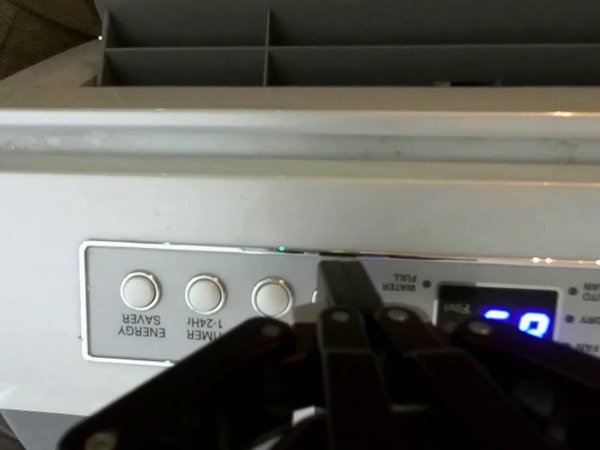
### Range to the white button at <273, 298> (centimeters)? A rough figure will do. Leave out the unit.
19

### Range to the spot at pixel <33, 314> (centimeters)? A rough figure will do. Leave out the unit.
19

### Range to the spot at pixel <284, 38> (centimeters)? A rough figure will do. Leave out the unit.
24

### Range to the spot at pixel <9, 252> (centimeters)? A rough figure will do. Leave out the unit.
19

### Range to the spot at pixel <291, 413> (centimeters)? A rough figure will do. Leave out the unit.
12

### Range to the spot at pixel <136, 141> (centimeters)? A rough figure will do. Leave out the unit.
20

